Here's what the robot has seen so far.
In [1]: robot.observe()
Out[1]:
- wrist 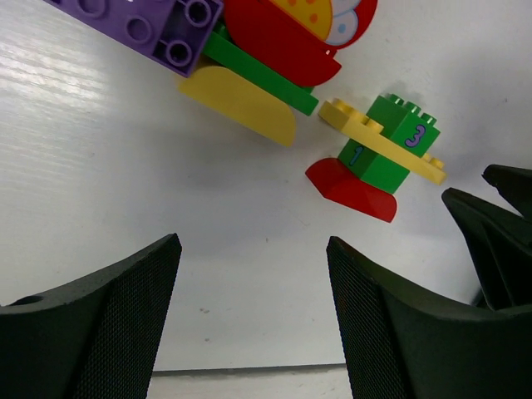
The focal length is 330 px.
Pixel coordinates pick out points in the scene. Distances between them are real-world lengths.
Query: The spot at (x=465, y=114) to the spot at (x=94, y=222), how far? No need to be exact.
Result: 10 in
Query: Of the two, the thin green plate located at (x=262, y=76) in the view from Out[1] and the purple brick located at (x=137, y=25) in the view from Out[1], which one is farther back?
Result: The thin green plate
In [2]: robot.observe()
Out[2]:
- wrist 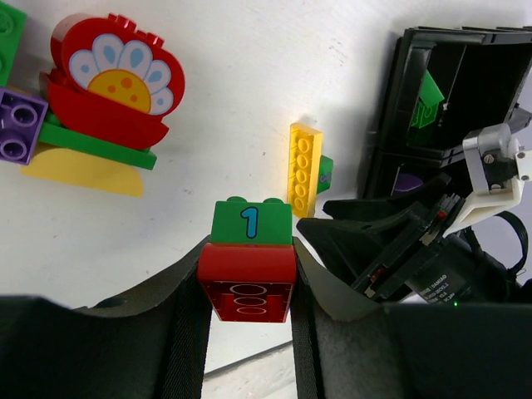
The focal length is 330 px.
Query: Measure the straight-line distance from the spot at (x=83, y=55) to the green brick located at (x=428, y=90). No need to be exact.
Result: 13 in
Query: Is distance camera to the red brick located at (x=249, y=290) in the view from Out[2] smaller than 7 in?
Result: Yes
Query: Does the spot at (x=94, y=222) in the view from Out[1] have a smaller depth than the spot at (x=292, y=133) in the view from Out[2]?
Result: Yes
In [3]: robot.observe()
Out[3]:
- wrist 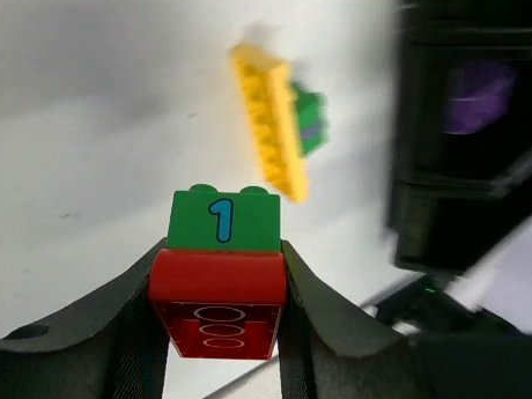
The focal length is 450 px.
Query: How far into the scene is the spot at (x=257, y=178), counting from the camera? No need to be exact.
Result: 11 in
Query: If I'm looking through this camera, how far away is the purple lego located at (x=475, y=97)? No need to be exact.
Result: 13 in
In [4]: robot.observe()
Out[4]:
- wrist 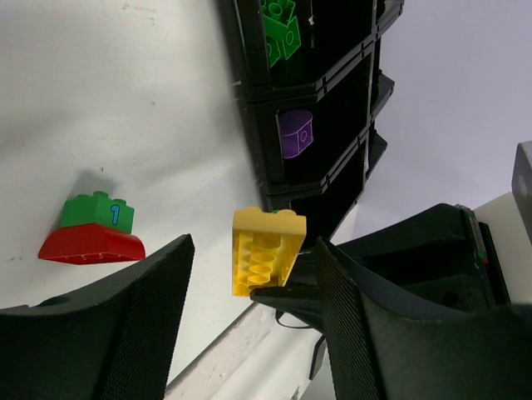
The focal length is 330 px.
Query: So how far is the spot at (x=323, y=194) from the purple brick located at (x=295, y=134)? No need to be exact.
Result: 7 in
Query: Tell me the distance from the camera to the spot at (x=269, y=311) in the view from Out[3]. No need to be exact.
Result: 5 in
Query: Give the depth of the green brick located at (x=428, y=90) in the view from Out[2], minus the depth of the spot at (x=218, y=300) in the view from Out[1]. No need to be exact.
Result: 3 in
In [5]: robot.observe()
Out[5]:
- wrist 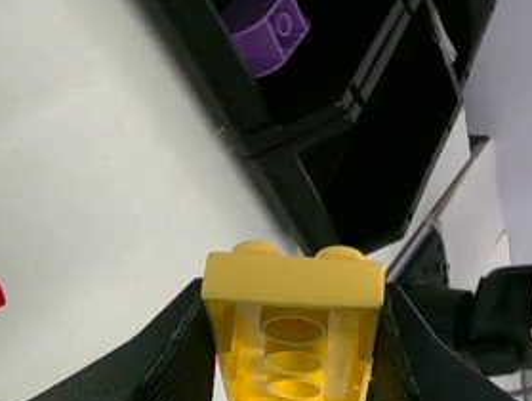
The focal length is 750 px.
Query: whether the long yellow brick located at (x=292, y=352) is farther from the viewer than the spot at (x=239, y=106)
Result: No
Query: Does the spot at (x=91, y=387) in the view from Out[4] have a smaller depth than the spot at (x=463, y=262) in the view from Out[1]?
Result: Yes
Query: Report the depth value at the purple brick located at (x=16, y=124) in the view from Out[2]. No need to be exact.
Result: 6 in
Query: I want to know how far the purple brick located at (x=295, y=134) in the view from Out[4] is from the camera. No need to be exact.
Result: 15 in
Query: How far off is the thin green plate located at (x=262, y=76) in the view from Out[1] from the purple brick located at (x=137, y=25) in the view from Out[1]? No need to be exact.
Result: 2 in
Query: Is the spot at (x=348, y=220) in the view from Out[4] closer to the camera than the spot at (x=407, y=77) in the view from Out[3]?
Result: No
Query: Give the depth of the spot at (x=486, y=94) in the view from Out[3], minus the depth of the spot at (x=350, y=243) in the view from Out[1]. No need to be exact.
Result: 2 in
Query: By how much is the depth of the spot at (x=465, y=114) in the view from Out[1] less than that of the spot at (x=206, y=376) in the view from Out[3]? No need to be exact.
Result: 6 in
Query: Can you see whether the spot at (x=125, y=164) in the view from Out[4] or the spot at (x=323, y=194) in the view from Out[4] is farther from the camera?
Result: The spot at (x=323, y=194) in the view from Out[4]
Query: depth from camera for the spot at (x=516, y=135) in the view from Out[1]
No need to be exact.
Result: 10 in
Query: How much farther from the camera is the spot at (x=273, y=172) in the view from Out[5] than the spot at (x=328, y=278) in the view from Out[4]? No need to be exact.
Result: 14 in
